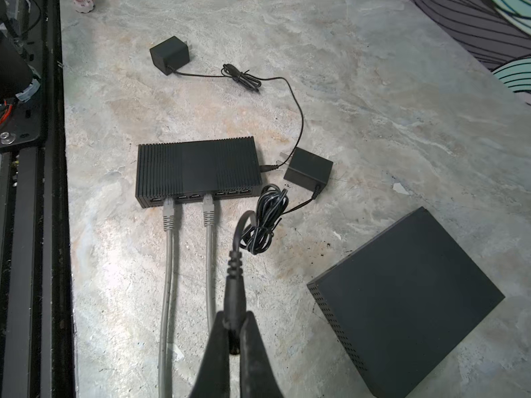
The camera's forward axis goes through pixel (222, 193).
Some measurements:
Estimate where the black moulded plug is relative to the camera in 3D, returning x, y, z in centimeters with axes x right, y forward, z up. 0.0, 8.3, -3.3
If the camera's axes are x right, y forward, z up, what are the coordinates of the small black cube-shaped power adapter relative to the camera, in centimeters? 8.8, 26.6, 2.5
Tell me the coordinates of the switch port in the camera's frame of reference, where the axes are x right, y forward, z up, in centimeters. -0.3, 26.6, 0.0
